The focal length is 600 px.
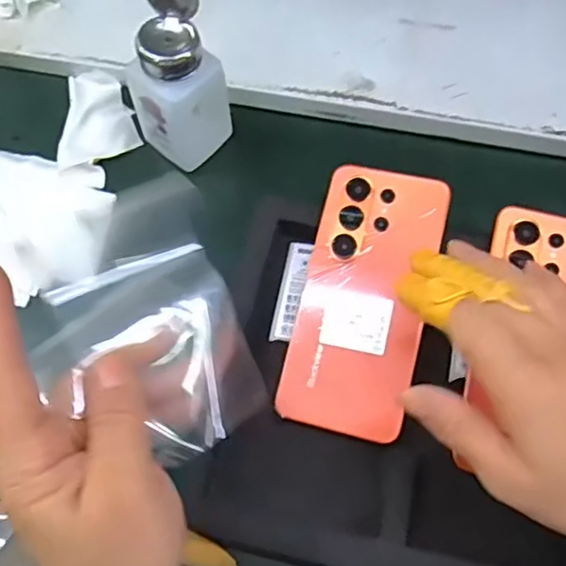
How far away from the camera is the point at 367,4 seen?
493 millimetres

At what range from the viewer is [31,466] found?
0.219 metres

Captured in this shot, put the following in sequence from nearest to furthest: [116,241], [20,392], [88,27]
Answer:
1. [20,392]
2. [116,241]
3. [88,27]

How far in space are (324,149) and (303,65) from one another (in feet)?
0.240

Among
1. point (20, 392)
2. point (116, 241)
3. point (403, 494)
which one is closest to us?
point (20, 392)

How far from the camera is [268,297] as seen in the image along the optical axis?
1.319 feet

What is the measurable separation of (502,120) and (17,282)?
37.7cm

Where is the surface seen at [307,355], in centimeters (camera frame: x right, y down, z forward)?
(1.5, 4.6, 37.4)

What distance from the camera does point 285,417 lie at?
36.5 centimetres

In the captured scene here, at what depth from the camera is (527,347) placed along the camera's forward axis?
25.4 centimetres

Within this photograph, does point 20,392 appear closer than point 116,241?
Yes

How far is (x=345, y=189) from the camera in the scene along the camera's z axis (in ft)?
1.286

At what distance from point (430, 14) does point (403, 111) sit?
107 mm

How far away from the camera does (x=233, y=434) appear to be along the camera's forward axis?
0.359 m

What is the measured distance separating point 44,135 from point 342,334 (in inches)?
11.00

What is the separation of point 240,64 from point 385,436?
299 mm

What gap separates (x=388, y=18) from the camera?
49.0 cm

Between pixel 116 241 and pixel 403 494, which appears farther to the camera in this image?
pixel 116 241

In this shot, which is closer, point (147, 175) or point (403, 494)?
point (403, 494)

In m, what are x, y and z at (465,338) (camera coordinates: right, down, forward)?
(0.080, 0.024, 0.263)

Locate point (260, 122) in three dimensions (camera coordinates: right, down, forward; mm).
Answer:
(-18, -123, 458)

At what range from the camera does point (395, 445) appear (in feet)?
1.155

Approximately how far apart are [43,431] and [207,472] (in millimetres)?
141
